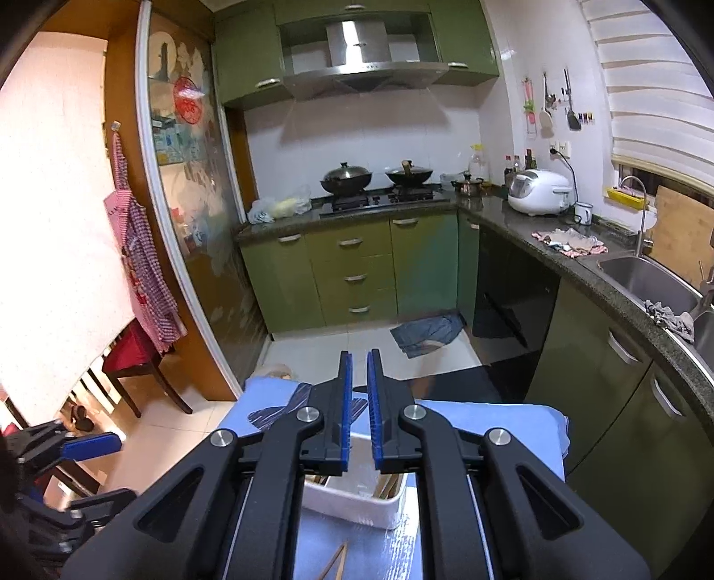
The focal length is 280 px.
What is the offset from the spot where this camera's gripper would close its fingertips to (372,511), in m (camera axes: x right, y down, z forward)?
(0.015, 0.159, 0.061)

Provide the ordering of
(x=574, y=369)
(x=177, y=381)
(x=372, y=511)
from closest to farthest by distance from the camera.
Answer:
1. (x=372, y=511)
2. (x=574, y=369)
3. (x=177, y=381)

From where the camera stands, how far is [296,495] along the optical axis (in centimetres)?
5.8

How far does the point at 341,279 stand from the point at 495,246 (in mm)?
897

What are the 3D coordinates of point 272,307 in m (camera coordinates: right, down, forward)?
(-0.528, 0.082, 1.727)

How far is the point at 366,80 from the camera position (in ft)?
4.237

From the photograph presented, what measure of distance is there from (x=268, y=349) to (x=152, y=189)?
130.3cm

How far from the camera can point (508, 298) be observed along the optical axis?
1.025 metres

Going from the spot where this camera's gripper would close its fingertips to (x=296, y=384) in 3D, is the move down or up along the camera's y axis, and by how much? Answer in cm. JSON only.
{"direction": "down", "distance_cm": 14.4}

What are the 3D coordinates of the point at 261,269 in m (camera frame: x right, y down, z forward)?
(-0.558, -0.149, 1.580)

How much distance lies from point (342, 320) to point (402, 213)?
2.564 ft

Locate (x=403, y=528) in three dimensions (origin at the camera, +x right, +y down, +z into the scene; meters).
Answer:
(0.063, 0.299, 0.251)

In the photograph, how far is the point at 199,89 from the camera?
100.6 cm

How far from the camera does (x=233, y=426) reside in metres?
0.437

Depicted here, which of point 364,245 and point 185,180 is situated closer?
point 185,180

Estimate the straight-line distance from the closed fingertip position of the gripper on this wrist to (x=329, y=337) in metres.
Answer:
1.748

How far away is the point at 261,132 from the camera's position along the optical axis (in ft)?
5.458

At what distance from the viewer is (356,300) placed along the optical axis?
67.47 inches

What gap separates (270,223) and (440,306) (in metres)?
1.207

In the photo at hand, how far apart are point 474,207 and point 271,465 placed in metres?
1.455

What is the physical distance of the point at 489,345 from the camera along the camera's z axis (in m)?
1.289

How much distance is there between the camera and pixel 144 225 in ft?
2.882

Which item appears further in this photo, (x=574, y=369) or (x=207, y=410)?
(x=207, y=410)

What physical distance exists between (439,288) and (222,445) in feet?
5.656

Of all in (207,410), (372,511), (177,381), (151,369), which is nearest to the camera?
(372,511)

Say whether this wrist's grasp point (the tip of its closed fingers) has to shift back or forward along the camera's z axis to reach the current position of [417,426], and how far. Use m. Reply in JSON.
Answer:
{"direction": "back", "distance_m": 0.053}

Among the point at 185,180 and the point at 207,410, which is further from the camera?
the point at 207,410
